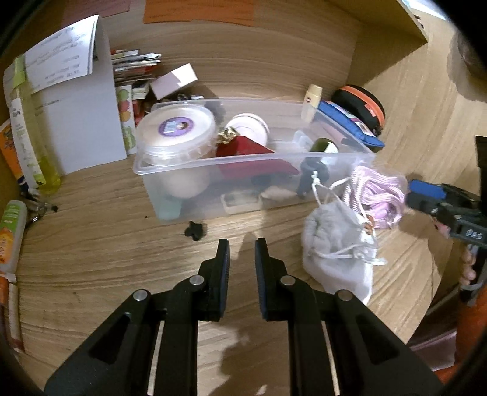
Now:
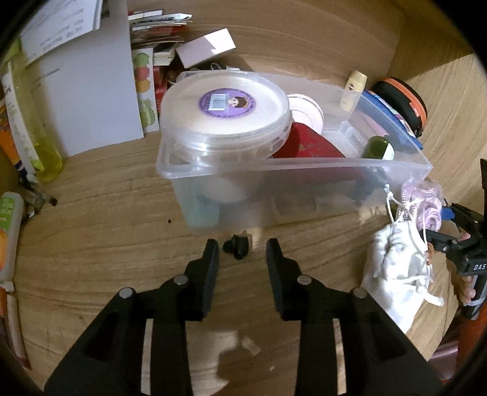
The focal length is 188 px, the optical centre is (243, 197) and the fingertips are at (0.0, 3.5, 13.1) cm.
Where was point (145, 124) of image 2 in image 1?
[127, 147]
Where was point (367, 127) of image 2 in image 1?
[325, 134]
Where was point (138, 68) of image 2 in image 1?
[120, 102]
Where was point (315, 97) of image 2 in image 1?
[264, 114]
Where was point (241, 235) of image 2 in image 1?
[197, 222]
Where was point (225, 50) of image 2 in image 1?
[188, 82]
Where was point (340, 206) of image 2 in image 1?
[283, 198]
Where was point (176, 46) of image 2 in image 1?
[149, 82]
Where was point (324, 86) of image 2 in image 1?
[274, 103]
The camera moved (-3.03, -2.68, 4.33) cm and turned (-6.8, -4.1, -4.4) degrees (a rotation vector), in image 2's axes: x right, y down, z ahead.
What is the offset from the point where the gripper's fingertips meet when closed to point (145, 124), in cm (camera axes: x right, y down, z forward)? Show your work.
Match in image 1: (127, 147)
Lens distortion: too large to triangulate
Depth by eye ≈ 19.5 cm
Right of the camera ≈ -12.1 cm
Down from the camera ≈ -9.0 cm
Offset = (right, down, depth) - fingertips = (-12.1, -9.0, 19.5) - (0.0, 3.5, 13.1) = (-12.1, -12.5, 6.4) cm
Between the fingers? no
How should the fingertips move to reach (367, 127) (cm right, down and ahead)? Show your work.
Match in image 1: (325, 134)
Lens distortion: too large to triangulate
Depth by eye ≈ 21.7 cm
Right of the camera ≈ 18.1 cm
Down from the camera ≈ -10.2 cm
Offset = (right, down, depth) - fingertips = (18.1, -10.2, 21.7) - (0.0, 3.5, 13.1) = (18.1, -13.7, 8.6) cm
Between the fingers? no
